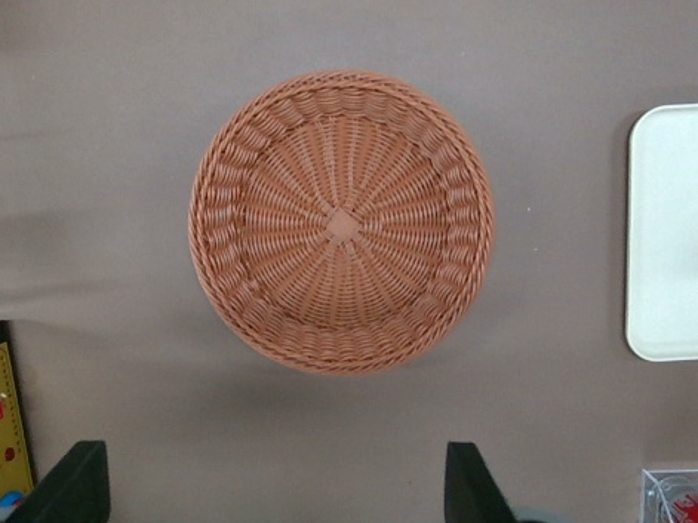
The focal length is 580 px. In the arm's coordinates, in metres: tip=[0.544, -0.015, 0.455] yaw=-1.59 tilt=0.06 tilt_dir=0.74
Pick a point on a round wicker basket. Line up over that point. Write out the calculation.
Round wicker basket: pixel (341, 215)
Spot straight below the gripper: (328, 266)
Gap right in the image ~ 0.013 m
Gap up in the image ~ 0.053 m
Image right, in the arm's axes = (cos(yaw), sin(yaw)) = (cos(-1.59), sin(-1.59)) = (-0.019, -1.000)
Image up, in the arm's axes = (-sin(yaw), cos(yaw)) = (1.000, -0.019)
Move = gap right * image right + gap up * image up = 0.013 * (-0.019, -1.000) + 0.053 * (1.000, -0.019) = (0.053, -0.014) m
Target = tip + move = (0.544, -0.015) + (0.053, -0.014) = (0.597, -0.029) m
Length of the move = sqrt(0.053**2 + (-0.014)**2) = 0.055 m
Lined up to begin with (within 0.02 m)? 0.055 >= 0.02, so no
